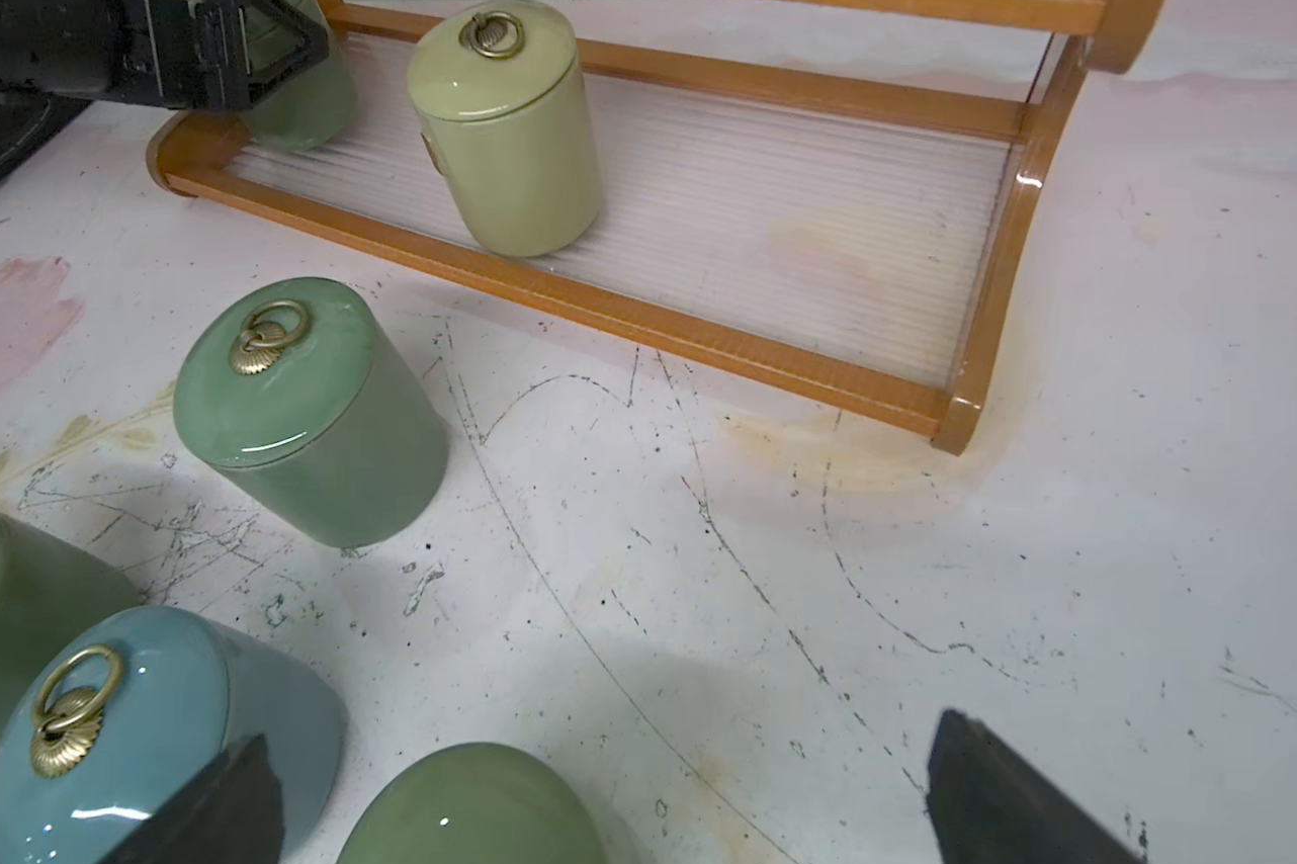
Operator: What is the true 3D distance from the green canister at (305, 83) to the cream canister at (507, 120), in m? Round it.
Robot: 0.19 m
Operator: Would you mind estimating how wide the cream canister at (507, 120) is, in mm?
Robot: 76 mm
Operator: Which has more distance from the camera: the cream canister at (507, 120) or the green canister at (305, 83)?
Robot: the green canister
